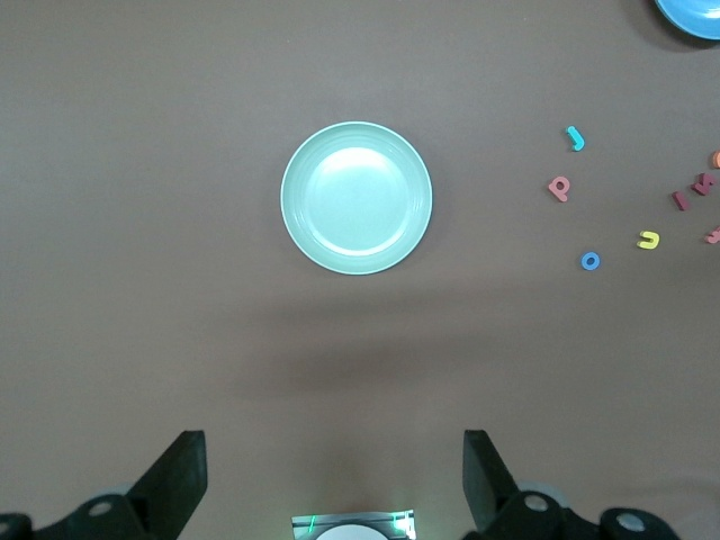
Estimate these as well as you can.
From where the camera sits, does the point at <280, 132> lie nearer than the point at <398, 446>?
yes

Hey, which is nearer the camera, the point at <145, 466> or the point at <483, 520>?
the point at <483, 520>

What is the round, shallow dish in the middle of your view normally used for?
Serving food

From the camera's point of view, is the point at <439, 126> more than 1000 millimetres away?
no

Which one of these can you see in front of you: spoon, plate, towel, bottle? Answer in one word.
Plate

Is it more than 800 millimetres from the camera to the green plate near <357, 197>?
no

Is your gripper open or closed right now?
Wide open

